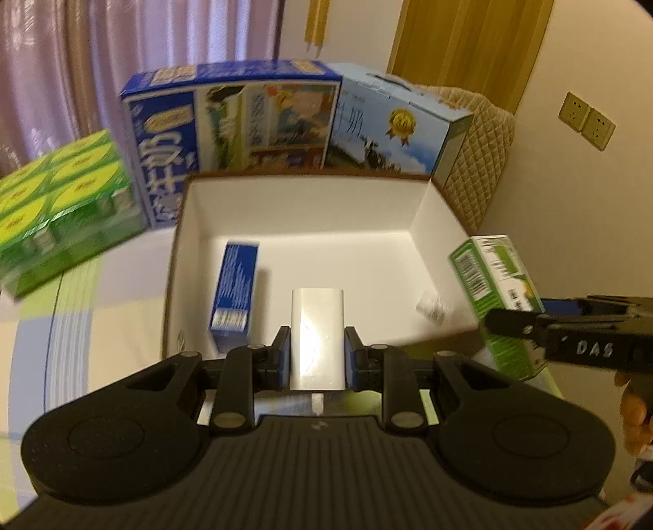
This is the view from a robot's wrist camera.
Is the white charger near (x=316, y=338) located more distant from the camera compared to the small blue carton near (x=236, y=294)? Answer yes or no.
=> no
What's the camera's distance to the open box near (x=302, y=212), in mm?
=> Close to 425 millimetres.
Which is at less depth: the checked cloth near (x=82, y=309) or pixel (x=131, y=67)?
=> The checked cloth near (x=82, y=309) is nearer.
